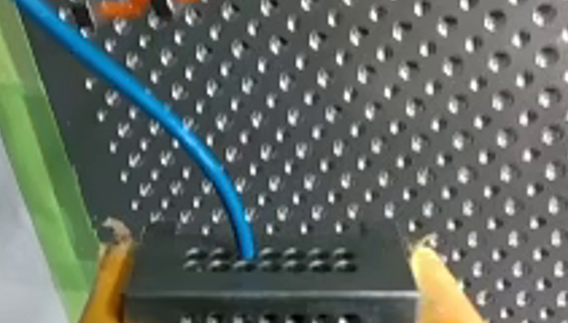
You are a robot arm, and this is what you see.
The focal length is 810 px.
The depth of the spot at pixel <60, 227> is 49.7 centimeters.
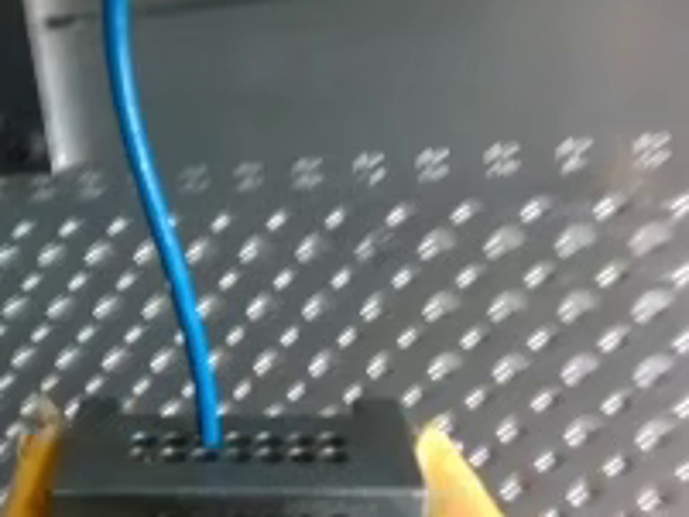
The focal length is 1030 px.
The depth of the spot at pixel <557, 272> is 31.5 centimeters.
